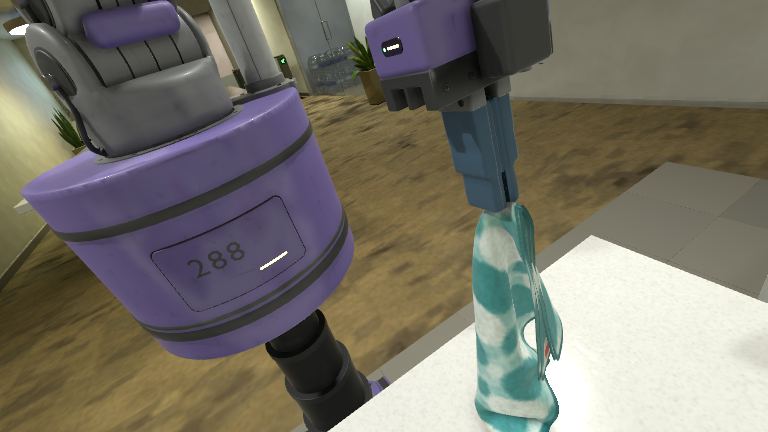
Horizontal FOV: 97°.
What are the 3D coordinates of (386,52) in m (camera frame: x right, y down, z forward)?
(0.001, -0.088, 0.183)

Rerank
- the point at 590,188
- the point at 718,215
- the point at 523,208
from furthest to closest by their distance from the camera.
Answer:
the point at 590,188, the point at 718,215, the point at 523,208

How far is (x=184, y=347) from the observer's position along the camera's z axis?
17.23 inches

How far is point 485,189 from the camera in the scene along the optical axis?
22.8cm

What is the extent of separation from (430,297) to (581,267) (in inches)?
51.81

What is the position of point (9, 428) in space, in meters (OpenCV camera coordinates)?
(-1.974, 1.120, 1.804)

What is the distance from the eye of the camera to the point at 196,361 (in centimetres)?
185.1

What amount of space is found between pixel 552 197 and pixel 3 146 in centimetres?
679.6

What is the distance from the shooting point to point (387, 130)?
437.1 centimetres

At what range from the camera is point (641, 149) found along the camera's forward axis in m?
2.43

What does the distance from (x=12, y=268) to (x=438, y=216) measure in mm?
4543

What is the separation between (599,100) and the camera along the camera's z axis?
3.30 meters

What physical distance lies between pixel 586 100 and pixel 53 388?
15.348ft

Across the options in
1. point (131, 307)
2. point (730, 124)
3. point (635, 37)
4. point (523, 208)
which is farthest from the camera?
point (635, 37)

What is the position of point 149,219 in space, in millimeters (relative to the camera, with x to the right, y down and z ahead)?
(-229, 3, 335)

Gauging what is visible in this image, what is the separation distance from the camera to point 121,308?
8.205 ft

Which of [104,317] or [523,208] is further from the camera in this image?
[104,317]

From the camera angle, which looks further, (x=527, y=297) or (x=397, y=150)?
(x=397, y=150)

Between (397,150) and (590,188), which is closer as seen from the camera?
(590,188)

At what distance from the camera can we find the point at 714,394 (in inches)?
13.47

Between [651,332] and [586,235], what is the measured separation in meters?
1.65

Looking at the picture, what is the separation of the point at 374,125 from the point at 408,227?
269.3cm

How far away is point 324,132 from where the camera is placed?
16.750 feet
